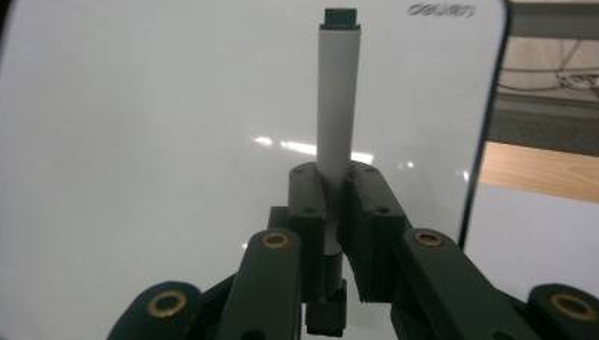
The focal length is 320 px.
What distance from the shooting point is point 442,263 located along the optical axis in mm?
65

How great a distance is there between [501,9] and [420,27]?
0.036 meters

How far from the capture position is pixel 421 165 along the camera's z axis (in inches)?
6.03

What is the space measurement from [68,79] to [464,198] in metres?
0.297

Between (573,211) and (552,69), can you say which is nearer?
(573,211)

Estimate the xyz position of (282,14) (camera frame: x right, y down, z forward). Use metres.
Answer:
(-0.010, -0.092, 0.190)

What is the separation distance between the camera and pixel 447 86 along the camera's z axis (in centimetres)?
15.3

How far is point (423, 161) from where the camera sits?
153 millimetres

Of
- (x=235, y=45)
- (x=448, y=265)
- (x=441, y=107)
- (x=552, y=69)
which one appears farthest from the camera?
(x=552, y=69)

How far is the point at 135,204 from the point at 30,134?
137mm

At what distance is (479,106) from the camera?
5.80 inches

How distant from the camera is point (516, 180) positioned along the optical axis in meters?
0.364

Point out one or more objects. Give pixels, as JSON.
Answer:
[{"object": "marker", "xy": [335, 97]}]

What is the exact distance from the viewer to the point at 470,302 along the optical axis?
5.4 centimetres

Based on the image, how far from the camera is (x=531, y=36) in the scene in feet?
4.567

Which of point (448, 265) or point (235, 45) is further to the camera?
point (235, 45)

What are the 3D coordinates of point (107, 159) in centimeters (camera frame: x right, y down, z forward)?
(-13.8, -0.7, 23.3)

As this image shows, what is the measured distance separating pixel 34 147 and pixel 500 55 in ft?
1.100
